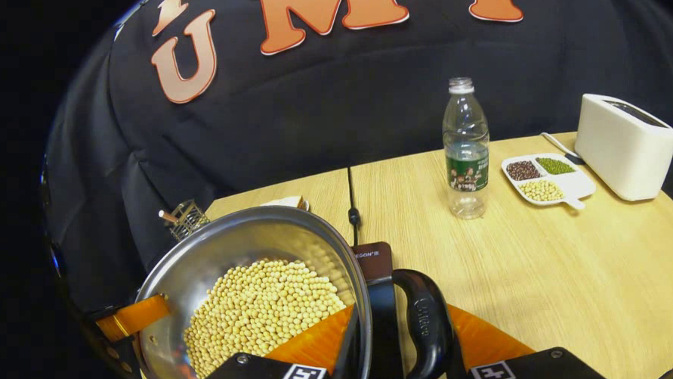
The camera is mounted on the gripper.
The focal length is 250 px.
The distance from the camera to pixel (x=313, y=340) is 9.4 centimetres.
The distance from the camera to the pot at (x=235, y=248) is 23.5 centimetres.
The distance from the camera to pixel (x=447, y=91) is 48.2 centimetres.
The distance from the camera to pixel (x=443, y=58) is 43.8 centimetres.
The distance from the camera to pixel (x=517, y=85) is 42.7 centimetres.
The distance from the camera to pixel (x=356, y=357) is 8.7 centimetres.
